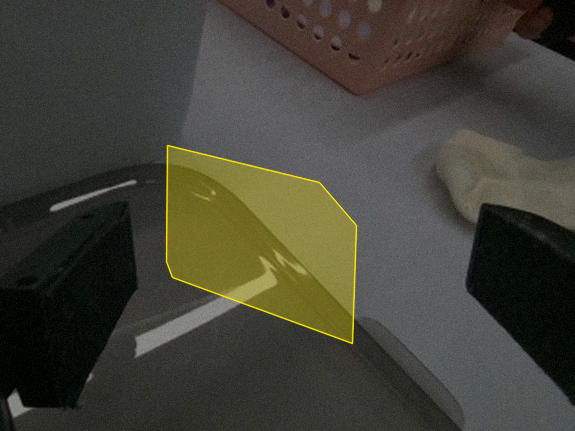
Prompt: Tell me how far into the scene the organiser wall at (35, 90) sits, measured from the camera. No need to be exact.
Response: About 0.10 m

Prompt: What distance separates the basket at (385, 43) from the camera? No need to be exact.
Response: About 0.23 m

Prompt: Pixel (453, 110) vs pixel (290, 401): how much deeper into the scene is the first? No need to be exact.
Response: About 0.16 m

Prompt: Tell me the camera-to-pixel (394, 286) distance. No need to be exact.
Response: About 0.16 m

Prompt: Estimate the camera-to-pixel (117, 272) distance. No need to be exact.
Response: About 0.08 m

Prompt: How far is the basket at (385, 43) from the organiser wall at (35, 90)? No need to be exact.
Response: About 0.19 m

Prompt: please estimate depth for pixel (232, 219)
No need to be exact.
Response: About 0.16 m

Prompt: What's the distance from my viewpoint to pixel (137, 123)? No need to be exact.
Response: About 0.14 m

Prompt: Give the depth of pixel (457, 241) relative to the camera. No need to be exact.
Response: About 0.19 m

